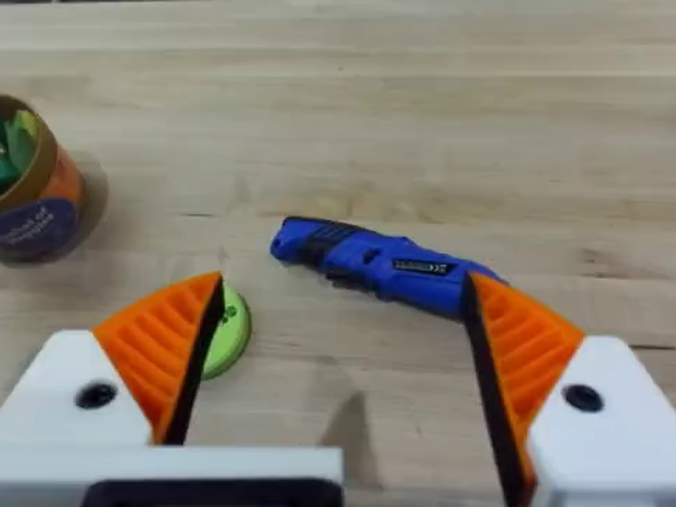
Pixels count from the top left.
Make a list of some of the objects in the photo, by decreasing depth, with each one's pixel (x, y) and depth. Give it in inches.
- green plush vegetable: [20, 131]; 17.7 in
- green round lid: [230, 340]; 17.1 in

